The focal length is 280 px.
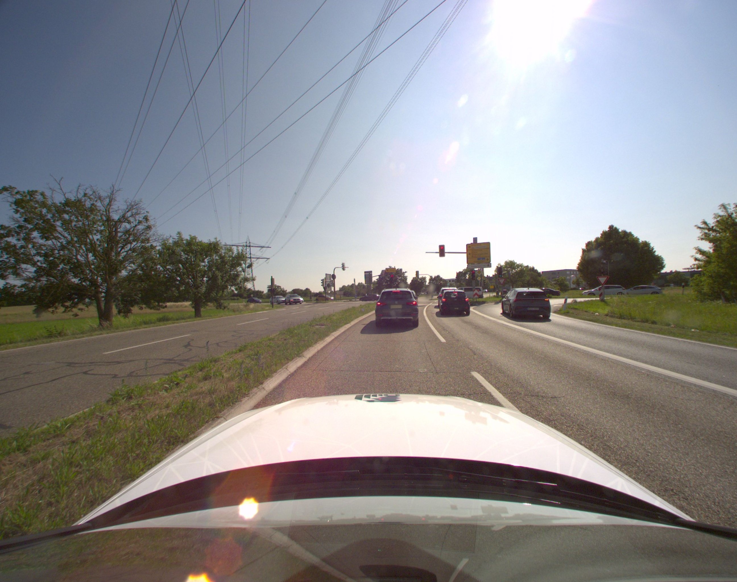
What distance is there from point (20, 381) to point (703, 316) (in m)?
21.4

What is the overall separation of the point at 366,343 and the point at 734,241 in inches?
961

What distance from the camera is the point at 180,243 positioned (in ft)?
56.2

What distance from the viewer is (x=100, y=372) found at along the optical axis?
212 inches

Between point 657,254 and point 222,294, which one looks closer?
point 222,294

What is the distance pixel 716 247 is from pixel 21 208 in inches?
1449

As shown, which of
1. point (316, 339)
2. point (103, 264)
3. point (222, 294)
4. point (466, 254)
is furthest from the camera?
point (466, 254)

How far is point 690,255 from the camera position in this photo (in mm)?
19251

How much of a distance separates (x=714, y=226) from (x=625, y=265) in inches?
958

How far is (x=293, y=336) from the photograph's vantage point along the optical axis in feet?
27.4

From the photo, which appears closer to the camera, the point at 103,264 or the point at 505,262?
the point at 103,264

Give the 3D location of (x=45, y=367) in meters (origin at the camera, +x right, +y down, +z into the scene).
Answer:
(-6.96, 1.63, 5.85)

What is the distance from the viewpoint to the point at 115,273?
1335 centimetres

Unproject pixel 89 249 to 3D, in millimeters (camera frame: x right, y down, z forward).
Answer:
(-12195, -1668, 11815)

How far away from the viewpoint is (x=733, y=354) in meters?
6.05

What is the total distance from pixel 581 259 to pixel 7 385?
56.2 metres

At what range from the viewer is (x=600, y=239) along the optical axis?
141ft

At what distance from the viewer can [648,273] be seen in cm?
3850

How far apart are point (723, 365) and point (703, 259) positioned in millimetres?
21358

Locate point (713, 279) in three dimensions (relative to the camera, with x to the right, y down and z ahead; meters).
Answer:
(21.58, -0.61, 17.51)

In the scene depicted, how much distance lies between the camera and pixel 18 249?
11.2 metres

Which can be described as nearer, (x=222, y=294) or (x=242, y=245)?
(x=242, y=245)

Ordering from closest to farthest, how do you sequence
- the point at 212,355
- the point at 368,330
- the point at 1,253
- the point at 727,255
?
the point at 212,355
the point at 368,330
the point at 1,253
the point at 727,255
